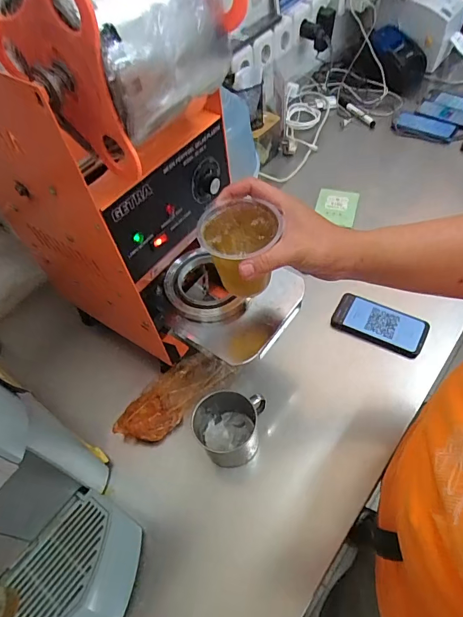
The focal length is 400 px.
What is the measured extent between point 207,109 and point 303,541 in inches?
32.01

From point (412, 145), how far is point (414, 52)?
1.154 ft

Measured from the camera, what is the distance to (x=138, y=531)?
1.852 ft

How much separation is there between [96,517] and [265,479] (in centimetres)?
39.6

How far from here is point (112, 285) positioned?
0.558 m

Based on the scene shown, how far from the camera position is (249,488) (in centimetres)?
81.6

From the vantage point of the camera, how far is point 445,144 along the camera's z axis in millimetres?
1013

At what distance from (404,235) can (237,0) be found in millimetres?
267

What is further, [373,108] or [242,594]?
[373,108]

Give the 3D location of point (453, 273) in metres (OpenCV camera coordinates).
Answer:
(0.242, -0.038, 0.424)

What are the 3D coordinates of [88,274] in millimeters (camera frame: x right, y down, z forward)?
(-198, -45, 581)

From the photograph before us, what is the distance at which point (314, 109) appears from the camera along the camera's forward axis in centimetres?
115.3

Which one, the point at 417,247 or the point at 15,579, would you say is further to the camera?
the point at 15,579

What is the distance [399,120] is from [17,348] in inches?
42.95

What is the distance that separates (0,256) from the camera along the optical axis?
774 mm

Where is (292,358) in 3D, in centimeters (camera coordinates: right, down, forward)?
(12.2, 10.1, 77.9)

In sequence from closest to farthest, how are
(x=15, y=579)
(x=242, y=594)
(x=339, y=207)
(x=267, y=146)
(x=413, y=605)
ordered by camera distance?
(x=413, y=605) → (x=15, y=579) → (x=242, y=594) → (x=339, y=207) → (x=267, y=146)

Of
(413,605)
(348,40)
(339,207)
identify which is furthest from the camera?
(348,40)

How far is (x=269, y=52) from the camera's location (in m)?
1.033

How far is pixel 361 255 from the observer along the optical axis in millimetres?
433

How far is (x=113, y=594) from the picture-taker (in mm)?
500

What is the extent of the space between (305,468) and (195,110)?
0.698m
